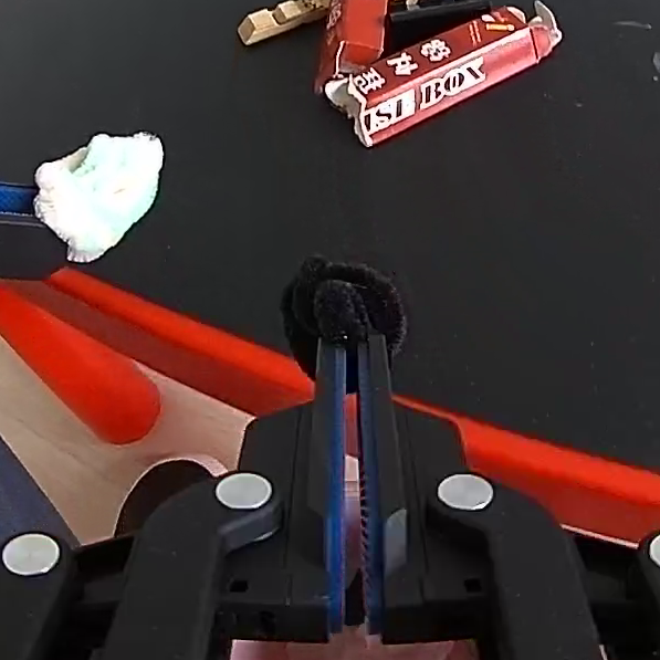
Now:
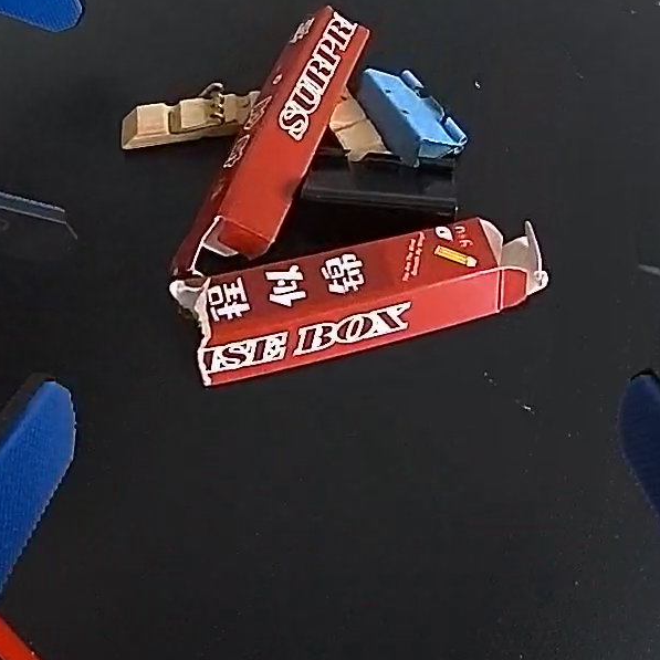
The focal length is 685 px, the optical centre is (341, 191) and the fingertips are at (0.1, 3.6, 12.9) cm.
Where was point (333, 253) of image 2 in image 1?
[424, 41]
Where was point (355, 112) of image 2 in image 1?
out of view
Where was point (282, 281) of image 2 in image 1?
[399, 63]
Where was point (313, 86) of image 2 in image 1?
out of view
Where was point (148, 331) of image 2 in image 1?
[313, 135]
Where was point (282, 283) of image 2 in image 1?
[399, 64]
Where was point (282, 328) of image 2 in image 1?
[410, 87]
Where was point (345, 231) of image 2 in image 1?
[426, 32]
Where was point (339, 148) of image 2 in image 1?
[399, 1]
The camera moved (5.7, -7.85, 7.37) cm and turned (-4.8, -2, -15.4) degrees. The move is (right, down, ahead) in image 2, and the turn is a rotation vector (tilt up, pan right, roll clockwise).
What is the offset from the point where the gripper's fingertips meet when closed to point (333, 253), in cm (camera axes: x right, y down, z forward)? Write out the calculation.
In image 1: (424, 41)
Lens distortion: small
With the camera's turn undone = (424, 41) rotated by (4.8, 2, 15.4) degrees = (496, 11)
Disparity in y = 11 - 253 = -242 px
Pixels from centre = 11 - 191 = -180 px
Depth = (focal length * move down - pixels from centre * move ahead) / disparity = (685 * (-7.85) - (-180) * 7.37) / (-242) = (-5377.25 - (-1326.6)) / (-242) = -4050.65 / (-242) = 16.7 cm
Right of the camera = (x - centre x) * depth / focal length = (333 - 341) * 16.7 / 685 = -0.2 cm
Down from the camera = (y - centre y) * depth / focal length = (253 - 191) * 16.7 / 685 = 1.5 cm
From the fingertips = (right, down, depth) - fingertips = (-0.2, 1.5, 16.7) - (0.1, 3.6, 12.9) = (-0.3, -2.1, 3.8) cm
Between the fingers? no
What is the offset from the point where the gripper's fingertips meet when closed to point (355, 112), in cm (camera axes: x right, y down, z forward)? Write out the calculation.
In image 1: out of view, so can't triangulate
Depth: about 20.5 cm
Right of the camera = (x - centre x) * depth / focal length = (355 - 341) * 20.5 / 685 = 0.4 cm
Down from the camera = (y - centre y) * depth / focal length = (112 - 191) * 20.5 / 685 = -2.4 cm
From the fingertips = (right, down, depth) - fingertips = (0.4, -2.4, 20.5) - (0.1, 3.6, 12.9) = (0.3, -6.0, 7.6) cm
Between the fingers? no
